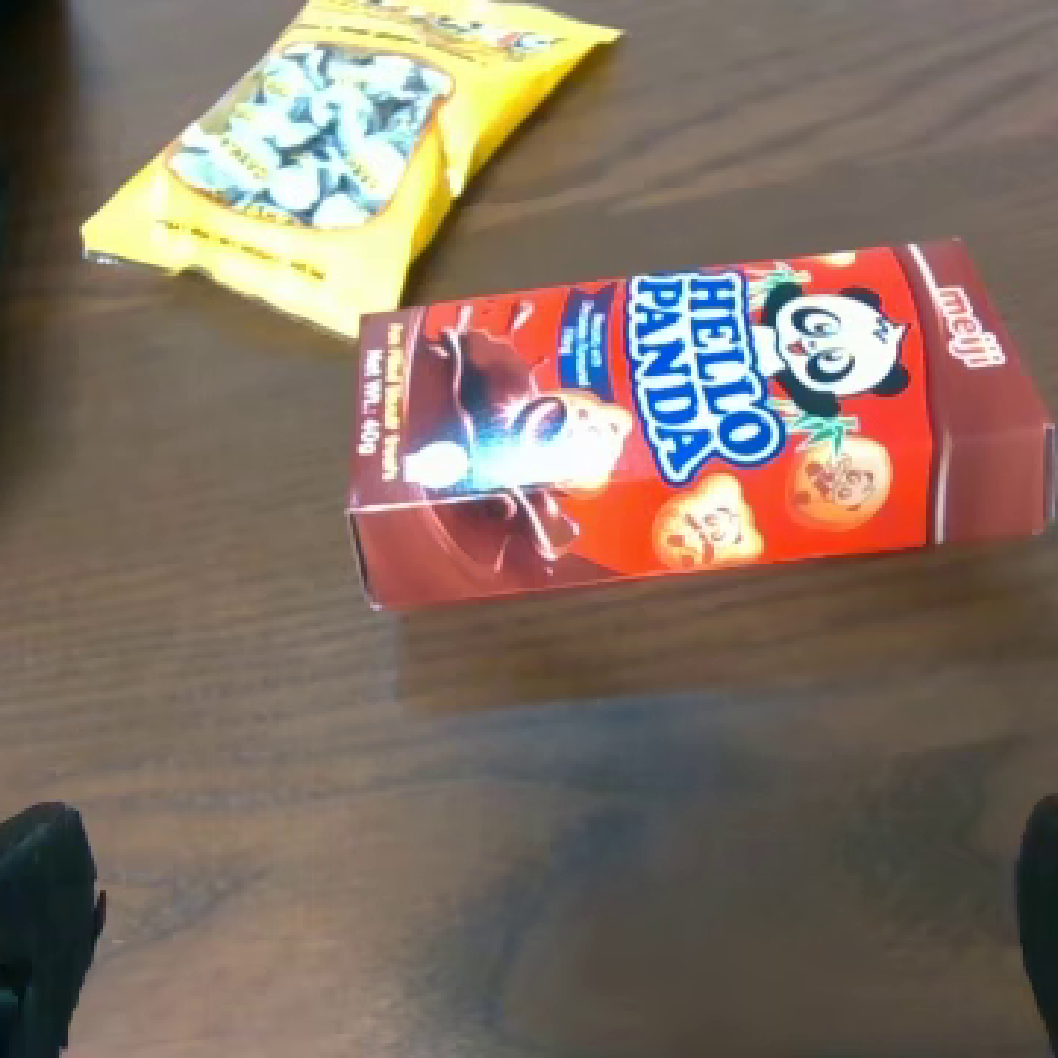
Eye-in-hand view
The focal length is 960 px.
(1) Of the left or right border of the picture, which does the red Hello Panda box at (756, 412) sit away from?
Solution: left
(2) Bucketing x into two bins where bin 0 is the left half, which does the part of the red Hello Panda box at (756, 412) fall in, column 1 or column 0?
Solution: column 1
